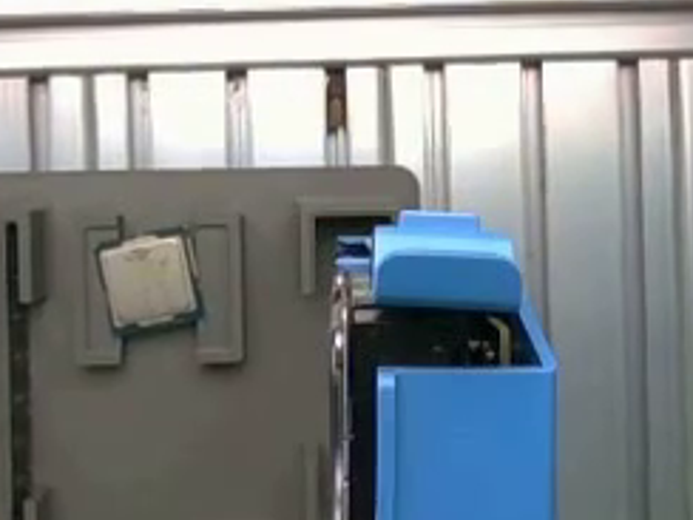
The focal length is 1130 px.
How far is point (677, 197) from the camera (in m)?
0.463
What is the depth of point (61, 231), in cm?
44.0
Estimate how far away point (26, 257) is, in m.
0.424
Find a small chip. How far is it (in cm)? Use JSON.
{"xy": [149, 271], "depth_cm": 43.3}
